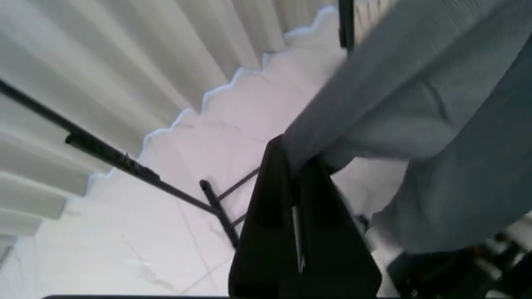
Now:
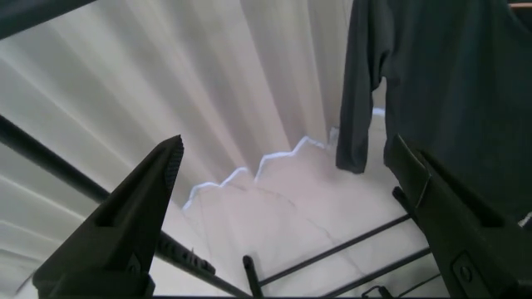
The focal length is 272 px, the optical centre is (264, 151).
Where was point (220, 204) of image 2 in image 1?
[173, 145]
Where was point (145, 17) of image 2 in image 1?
out of view
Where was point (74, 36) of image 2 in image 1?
out of view
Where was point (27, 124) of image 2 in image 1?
out of view
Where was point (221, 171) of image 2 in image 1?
[166, 114]
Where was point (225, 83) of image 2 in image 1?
[141, 18]
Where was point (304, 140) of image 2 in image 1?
[240, 71]
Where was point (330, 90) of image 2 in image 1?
[249, 13]
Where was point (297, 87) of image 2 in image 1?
[216, 14]
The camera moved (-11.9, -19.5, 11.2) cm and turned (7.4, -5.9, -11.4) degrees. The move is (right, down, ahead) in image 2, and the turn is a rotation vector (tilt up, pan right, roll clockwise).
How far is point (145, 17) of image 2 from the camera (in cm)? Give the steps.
Same point in image 1: out of view, so can't triangulate
Estimated depth ≈ 77.0 cm
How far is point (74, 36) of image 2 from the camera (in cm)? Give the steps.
Same point in image 1: out of view, so can't triangulate
Estimated depth ≈ 74.7 cm
